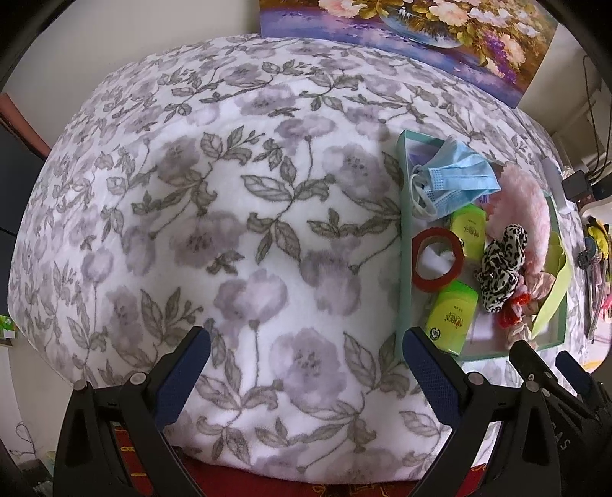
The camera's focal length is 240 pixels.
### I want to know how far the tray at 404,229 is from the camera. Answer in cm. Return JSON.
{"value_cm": 20.4}

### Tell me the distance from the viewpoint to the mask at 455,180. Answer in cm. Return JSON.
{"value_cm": 17.4}

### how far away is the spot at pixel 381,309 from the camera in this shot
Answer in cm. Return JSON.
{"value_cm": 20.1}

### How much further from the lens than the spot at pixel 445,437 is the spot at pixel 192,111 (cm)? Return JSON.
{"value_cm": 8.7}

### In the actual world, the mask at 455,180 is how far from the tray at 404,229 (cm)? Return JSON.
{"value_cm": 7.1}

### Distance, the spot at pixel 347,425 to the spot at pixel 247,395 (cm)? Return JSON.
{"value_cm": 9.5}

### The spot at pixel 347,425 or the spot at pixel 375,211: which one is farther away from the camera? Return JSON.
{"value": "spot at pixel 375,211"}

